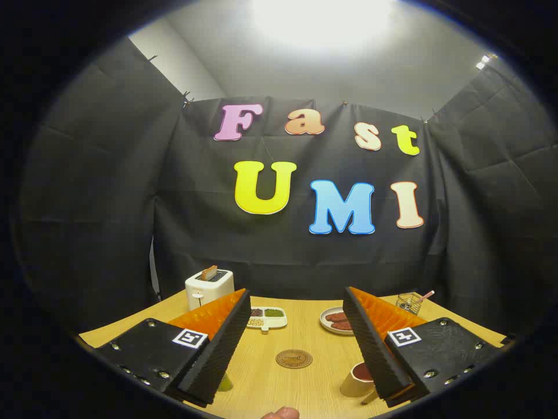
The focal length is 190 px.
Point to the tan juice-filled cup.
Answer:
(357, 380)

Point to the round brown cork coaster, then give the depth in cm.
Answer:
(294, 358), 33.0 cm

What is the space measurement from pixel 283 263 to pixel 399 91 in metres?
2.00

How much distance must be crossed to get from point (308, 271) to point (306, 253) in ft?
0.32

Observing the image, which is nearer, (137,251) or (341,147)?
(137,251)

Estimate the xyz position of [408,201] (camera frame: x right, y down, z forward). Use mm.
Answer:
(695, -57, 861)

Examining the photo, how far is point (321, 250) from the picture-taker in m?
0.84

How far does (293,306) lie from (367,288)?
0.40m

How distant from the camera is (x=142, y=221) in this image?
78.6 centimetres

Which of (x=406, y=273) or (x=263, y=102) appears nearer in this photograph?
(x=406, y=273)

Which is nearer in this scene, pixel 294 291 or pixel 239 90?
pixel 294 291

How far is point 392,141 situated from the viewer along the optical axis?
929mm

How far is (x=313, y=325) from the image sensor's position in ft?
1.69

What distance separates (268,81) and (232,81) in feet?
1.23

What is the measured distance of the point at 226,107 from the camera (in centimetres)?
98.7

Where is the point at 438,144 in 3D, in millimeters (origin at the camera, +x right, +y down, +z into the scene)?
(1034, -523, 857)

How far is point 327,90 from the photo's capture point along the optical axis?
1329 mm

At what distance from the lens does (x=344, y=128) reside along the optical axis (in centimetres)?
94.5

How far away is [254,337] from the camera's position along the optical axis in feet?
1.43

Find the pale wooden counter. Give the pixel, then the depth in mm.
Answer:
(315,332), 465 mm
